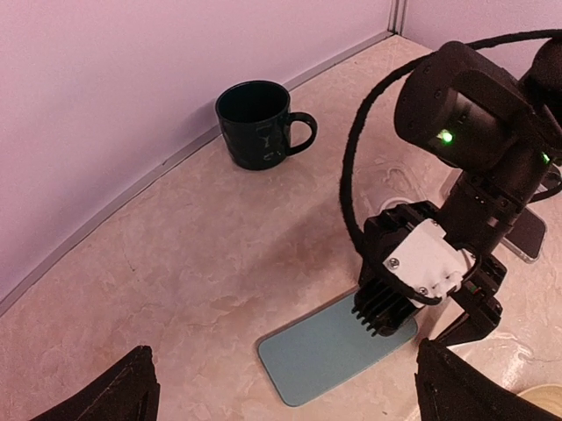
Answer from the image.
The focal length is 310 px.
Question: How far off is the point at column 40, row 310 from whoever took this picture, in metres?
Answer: about 0.299 metres

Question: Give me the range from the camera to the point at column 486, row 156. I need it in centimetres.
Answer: about 15.6 centimetres

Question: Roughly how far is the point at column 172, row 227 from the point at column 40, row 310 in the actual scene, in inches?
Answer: about 8.5 inches

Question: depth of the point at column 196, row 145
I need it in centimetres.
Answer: about 45.2 centimetres

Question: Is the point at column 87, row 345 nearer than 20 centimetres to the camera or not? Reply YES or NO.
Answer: NO

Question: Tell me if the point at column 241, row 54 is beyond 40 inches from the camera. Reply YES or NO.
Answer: NO

